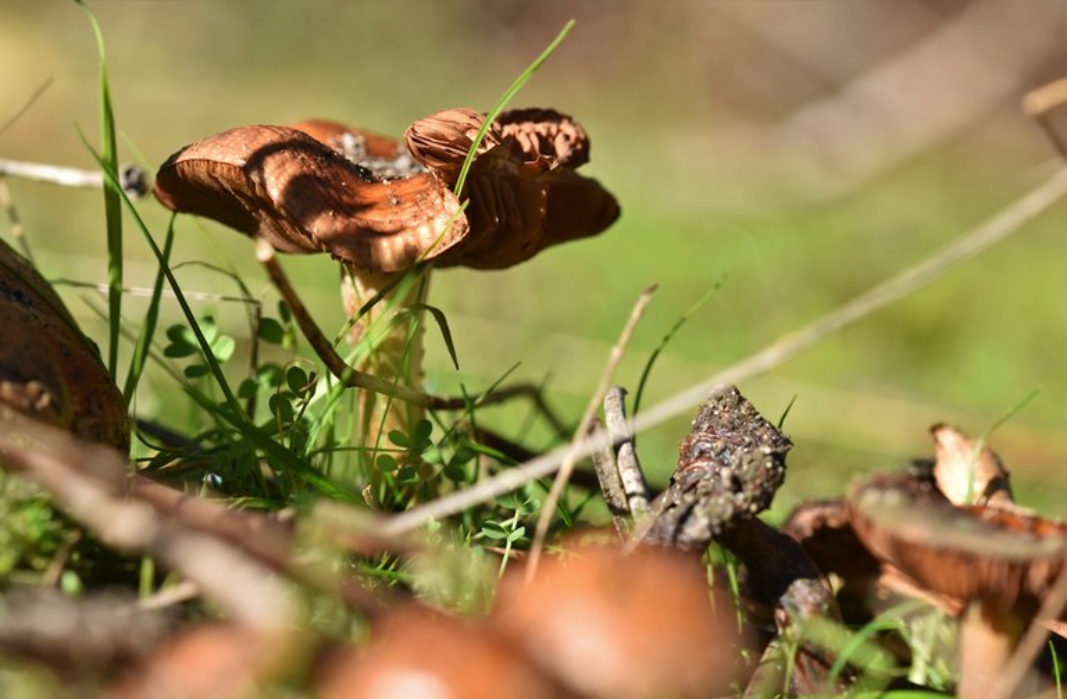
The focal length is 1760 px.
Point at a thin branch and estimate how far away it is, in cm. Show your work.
Position in the image: (585, 431)
Endpoints: (527, 578), (649, 286)
Span in the image = √((649 − 527)² + (578 − 286)²) = 316 px
Physical span ≈ 4.4 cm
Distance = focal length × physical span ÷ span in the image = 1760 × 4.4 ÷ 316 = 24.5 cm
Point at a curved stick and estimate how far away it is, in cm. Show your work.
Position in the image: (381, 382)
Endpoints: (256, 255), (564, 430)
Span in the image = √((564 − 256)² + (430 − 255)²) = 354 px
Physical span ≈ 5.7 cm
Distance = focal length × physical span ÷ span in the image = 1760 × 5.7 ÷ 354 = 28.3 cm
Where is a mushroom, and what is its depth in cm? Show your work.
Position in the image: (398, 198)
Endpoints: (156, 193), (614, 202)
Span in the image = √((614 − 156)² + (202 − 193)²) = 458 px
Physical span ≈ 7.7 cm
Distance = focal length × physical span ÷ span in the image = 1760 × 7.7 ÷ 458 = 29.6 cm
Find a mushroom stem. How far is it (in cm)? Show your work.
Position in the image: (386, 353)
Endpoints: (379, 273), (400, 460)
Span in the image = √((400 − 379)² + (460 − 273)²) = 188 px
Physical span ≈ 3.6 cm
Distance = focal length × physical span ÷ span in the image = 1760 × 3.6 ÷ 188 = 33.7 cm
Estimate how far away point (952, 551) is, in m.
0.233
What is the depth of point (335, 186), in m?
0.292
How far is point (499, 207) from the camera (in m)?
0.303
